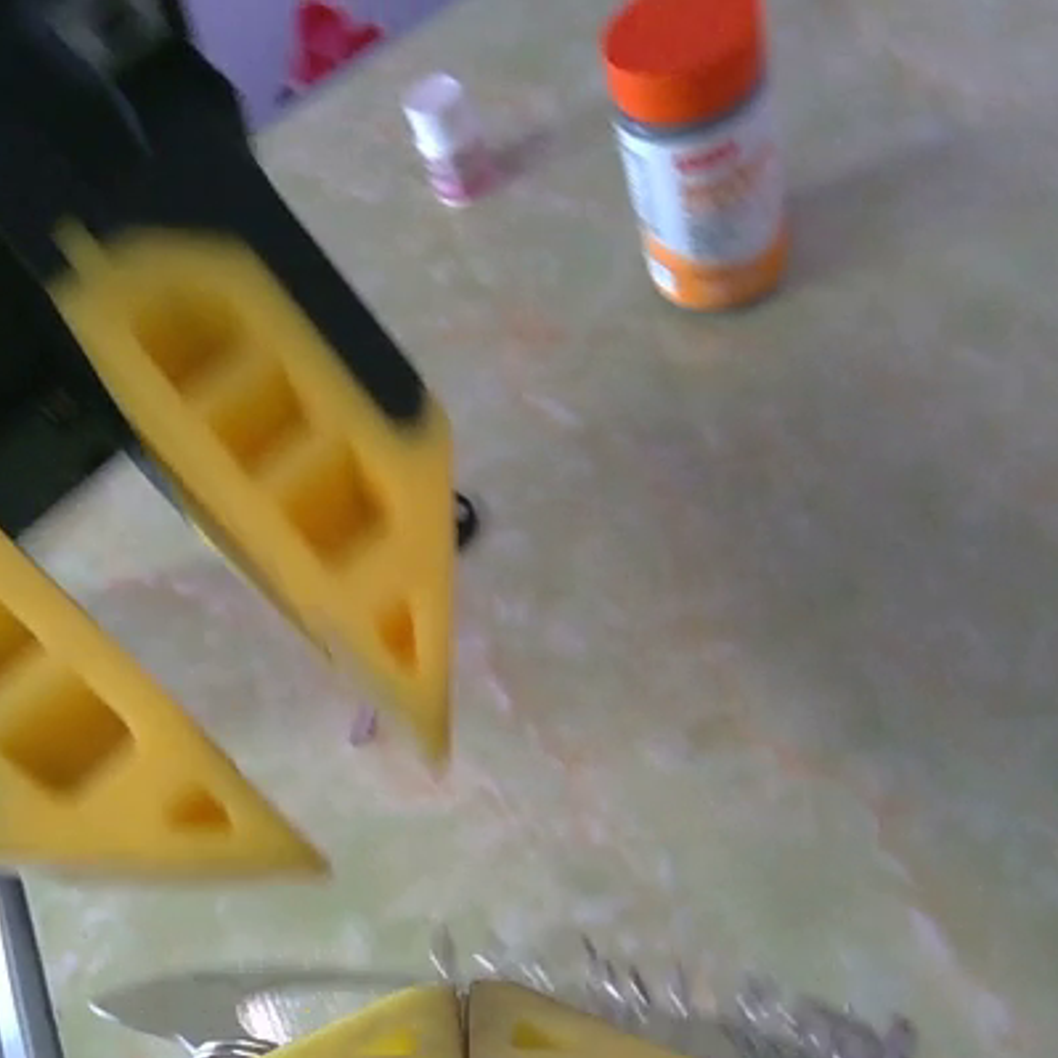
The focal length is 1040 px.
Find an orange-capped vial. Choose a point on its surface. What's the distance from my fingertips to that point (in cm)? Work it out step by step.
Where the fingertips would meet: at (464, 1037), depth ≈ 9.3 cm
Orange-capped vial: at (704, 155), depth ≈ 34.2 cm
Forward = object depth − fingertip depth = 34.2 − 9.3 = 24.9 cm
Right of the fingertips ≈ 8.5 cm
Down from the fingertips ≈ -19.6 cm
Straight-line distance = √(forward² + right² + down²) = √(24.9² + 8.5² + (-19.6)²) = 32.8 cm
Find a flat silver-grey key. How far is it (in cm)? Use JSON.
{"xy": [221, 1003], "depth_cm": 34.0}
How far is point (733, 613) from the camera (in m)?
0.34
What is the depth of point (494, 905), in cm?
32.5
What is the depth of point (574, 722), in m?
0.35
